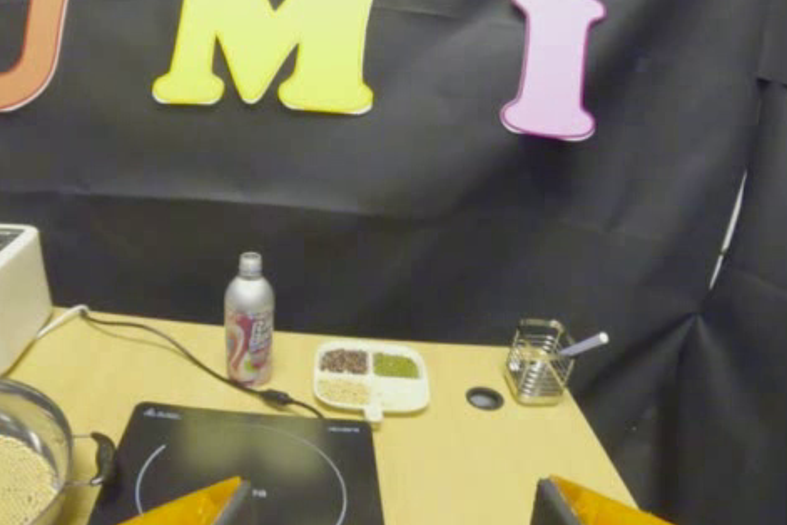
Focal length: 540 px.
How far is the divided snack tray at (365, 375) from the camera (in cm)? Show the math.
Physical size ≈ 15.8 cm
Edge pixels: (313, 381), (426, 381)
Apparent size = 426 - 313 = 113 px
Depth = focal length × physical size / apparent size = 540 × 15.8 / 113 = 75.5 cm
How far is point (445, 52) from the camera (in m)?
0.798
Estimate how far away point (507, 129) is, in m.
0.847
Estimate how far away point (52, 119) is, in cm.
75.7
